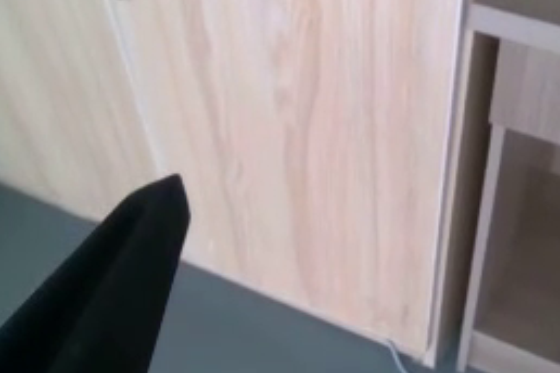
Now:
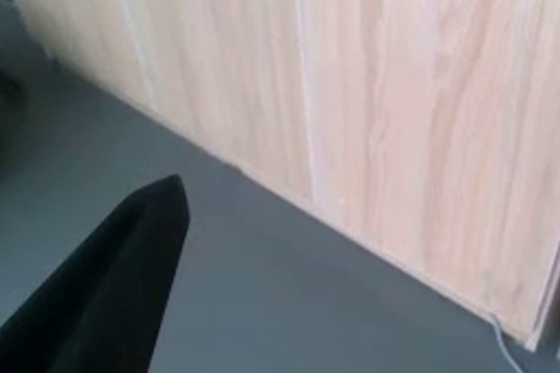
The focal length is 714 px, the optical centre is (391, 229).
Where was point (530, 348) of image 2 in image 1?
[429, 364]
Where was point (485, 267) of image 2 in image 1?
[367, 294]
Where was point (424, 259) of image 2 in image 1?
[306, 293]
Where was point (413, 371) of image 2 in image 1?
out of view
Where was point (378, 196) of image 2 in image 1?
[247, 236]
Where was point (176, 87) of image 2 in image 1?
[15, 148]
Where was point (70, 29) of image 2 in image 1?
out of view
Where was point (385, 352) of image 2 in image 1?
out of view
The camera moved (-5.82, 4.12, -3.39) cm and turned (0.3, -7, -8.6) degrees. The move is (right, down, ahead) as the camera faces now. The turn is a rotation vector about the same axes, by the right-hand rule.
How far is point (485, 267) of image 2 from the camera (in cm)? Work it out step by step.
Same point in image 1: (367, 294)
Lens distortion: small
Without the rotation = (367, 294) rotated by (-0.3, 7, 8.6) degrees = (444, 300)
Parallax in x = 444 - 485 = -41 px
Pixels from centre = 444 - 391 = 53 px
Depth = (focal length * move right - pixels from centre * move ahead) / parallax = (714 * (-5.82) - 53 * (-3.39)) / (-41) = (-4155.48 - (-179.67)) / (-41) = -3975.81 / (-41) = 97.0 cm
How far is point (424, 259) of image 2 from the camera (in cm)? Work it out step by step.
Same point in image 1: (306, 293)
Lens distortion: small
Without the rotation = (306, 293) rotated by (-0.3, 7, 8.6) degrees = (384, 289)
Parallax in x = 384 - 424 = -40 px
Pixels from centre = 384 - 391 = -7 px
Depth = (focal length * move right - pixels from centre * move ahead) / parallax = (714 * (-5.82) - (-7) * (-3.39)) / (-40) = (-4155.48 - 23.73) / (-40) = -4179.21 / (-40) = 104.5 cm
